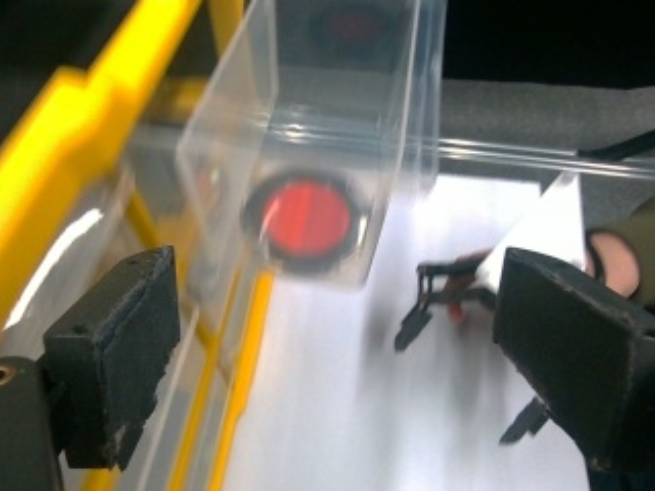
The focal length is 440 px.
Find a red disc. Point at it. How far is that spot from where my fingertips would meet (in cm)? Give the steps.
Where the fingertips would meet: at (339, 271), depth ≈ 11.2 cm
Red disc: at (306, 211), depth ≈ 19.4 cm
Forward = object depth − fingertip depth = 19.4 − 11.2 = 8.2 cm
Right of the fingertips ≈ -0.7 cm
Down from the fingertips ≈ -2.1 cm
Straight-line distance = √(forward² + right² + down²) = √(8.2² + (-0.7)² + (-2.1)²) = 8.5 cm
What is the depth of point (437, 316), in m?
0.41
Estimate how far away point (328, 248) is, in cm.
18.7
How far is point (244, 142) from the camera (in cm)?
19.9
